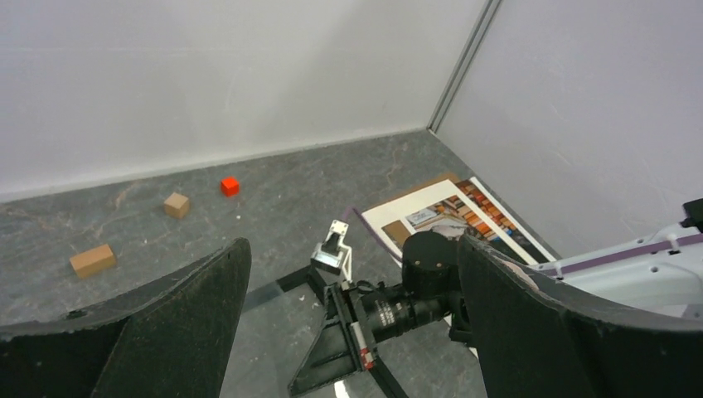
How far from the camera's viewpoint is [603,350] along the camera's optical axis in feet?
0.199

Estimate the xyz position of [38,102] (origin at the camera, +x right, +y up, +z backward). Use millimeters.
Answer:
(-480, 148, -534)

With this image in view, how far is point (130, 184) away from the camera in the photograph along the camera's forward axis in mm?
661

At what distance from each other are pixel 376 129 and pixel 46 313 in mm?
776

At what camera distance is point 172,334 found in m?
0.085

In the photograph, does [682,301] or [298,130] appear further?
[298,130]

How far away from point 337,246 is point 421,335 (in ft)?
0.889

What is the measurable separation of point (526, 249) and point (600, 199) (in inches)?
7.35

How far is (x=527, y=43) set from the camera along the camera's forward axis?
0.828m

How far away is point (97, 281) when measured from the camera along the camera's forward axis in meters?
0.526

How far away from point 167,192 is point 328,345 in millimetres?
459

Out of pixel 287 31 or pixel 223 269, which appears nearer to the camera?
pixel 223 269

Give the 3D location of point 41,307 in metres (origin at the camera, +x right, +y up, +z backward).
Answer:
(-0.431, -0.146, -0.485)

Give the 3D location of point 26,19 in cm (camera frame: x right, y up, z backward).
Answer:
(-43.3, 23.6, -46.6)

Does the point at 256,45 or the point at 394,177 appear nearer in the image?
the point at 256,45

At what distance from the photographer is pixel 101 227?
0.587 metres

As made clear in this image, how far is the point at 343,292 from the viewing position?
1.327 ft

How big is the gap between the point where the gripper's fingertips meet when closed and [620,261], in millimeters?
322

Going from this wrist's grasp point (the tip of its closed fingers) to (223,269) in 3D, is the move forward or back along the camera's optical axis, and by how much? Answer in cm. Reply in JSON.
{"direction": "back", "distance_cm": 3.2}

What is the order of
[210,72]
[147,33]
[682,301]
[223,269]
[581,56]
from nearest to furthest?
[223,269], [682,301], [147,33], [210,72], [581,56]

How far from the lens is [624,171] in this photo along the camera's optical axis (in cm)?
72.5

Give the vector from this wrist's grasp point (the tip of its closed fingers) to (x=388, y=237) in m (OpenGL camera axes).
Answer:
(0.065, -0.057, -0.586)

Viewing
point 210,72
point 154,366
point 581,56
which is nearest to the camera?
point 154,366

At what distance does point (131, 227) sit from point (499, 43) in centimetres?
90.0

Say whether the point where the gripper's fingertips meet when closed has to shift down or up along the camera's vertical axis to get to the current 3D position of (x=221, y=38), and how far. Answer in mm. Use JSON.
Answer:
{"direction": "up", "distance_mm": 296}

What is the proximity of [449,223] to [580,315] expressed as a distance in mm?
761

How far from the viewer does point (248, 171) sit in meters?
0.763
